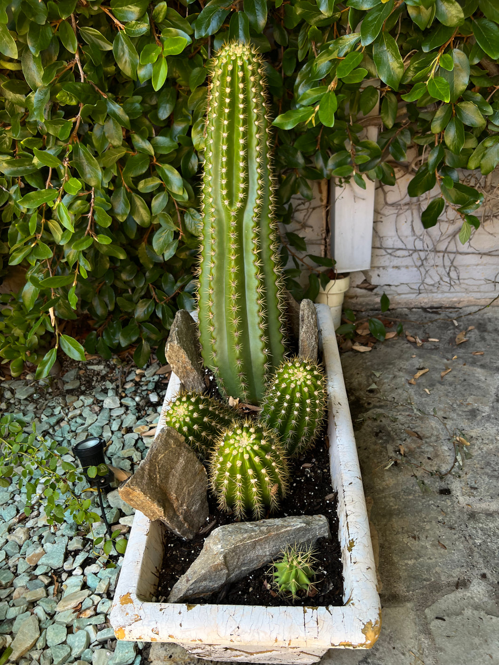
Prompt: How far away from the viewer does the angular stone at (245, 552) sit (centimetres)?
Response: 94.9

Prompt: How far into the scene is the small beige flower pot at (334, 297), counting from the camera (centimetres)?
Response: 173.2

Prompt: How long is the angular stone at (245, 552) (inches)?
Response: 9.3

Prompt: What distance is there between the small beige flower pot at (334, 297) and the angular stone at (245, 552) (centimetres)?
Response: 89.7

